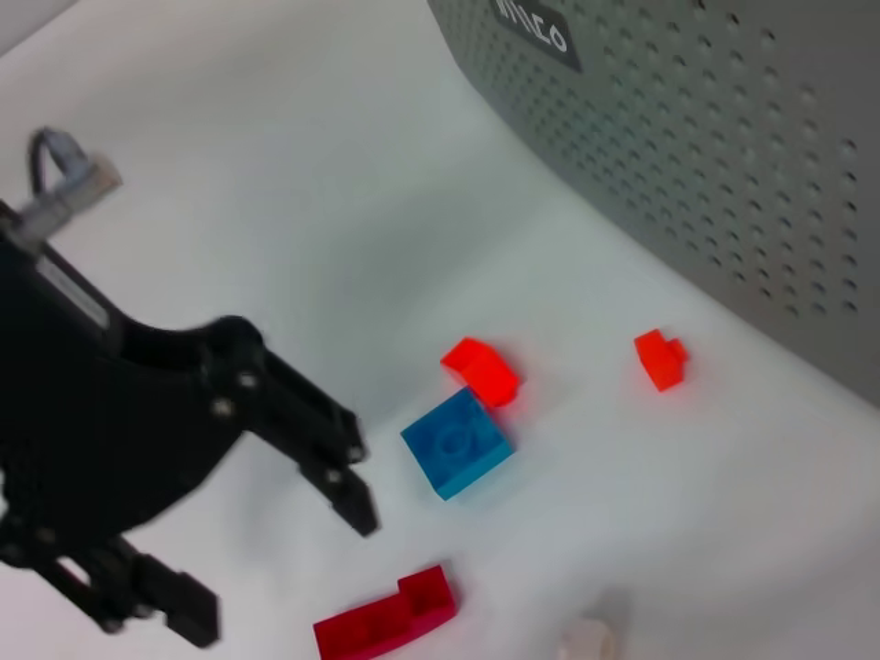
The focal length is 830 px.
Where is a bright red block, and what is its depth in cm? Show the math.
Position in the image: (481, 369)
Edges: (470, 387), (502, 355)
Size in pixels = sqrt((502 - 470)^2 + (387 - 355)^2) = 45 px
Real size ≈ 1.7 cm
Distance from the camera = focal length * real size / size in pixels = 830 * 1.7 / 45 = 31.4 cm
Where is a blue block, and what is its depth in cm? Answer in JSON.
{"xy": [457, 440], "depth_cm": 31.3}
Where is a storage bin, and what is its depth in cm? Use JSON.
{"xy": [715, 153], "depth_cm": 22.8}
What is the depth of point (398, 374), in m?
0.35
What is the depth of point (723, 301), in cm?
29.4
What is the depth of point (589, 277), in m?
0.34
